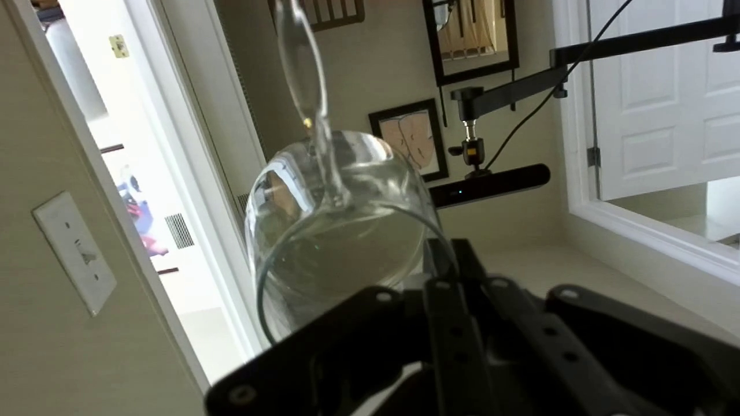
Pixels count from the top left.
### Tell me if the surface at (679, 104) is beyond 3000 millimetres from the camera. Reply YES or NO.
NO

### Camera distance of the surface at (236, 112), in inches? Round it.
The camera is 54 inches from the surface at (236, 112).

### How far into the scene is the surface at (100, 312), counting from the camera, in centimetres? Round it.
Its depth is about 43 centimetres.

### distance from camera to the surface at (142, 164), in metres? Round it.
The depth is 1.40 metres.

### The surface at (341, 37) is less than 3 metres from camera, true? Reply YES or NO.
YES

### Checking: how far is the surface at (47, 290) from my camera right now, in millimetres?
About 361 millimetres from the camera.

